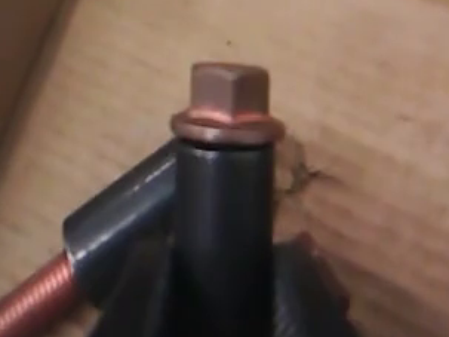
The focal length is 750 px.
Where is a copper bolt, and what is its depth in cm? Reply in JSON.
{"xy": [28, 312], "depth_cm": 17.4}
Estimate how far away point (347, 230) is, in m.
0.180
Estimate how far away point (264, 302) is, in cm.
12.0
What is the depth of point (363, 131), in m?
0.188
